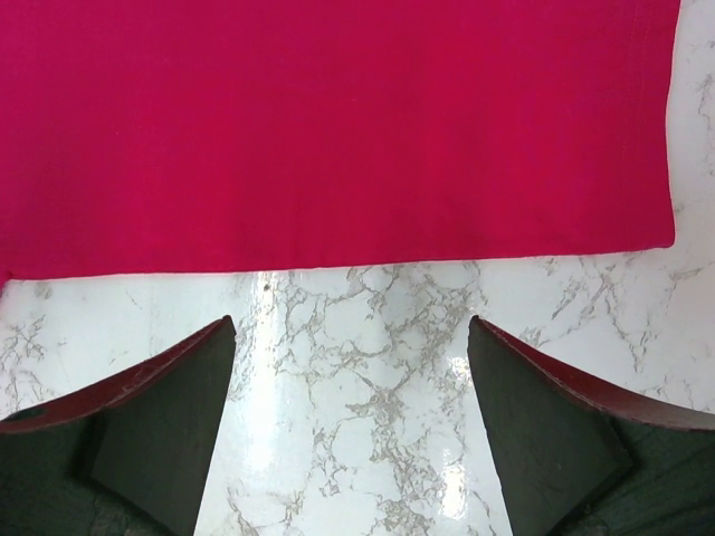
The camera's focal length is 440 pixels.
Query: how far do I still have to push forward to be even with the red cloth at (207, 134)
(in inches) Return JSON.
Result: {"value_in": 6.2}
Query: How far must the arm move sideways so the gripper is aligned with the red cloth at (207, 134) in inches? Return JSON. Use signs: + is left.
Result: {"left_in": 3.5}
